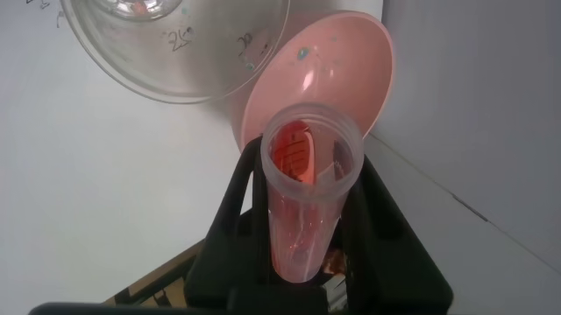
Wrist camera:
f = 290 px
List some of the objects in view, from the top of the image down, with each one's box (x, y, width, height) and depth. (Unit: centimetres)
1. clear glass bowl: [61, 0, 229, 104]; 21.4 cm
2. pink bowl: [232, 11, 162, 139]; 26.6 cm

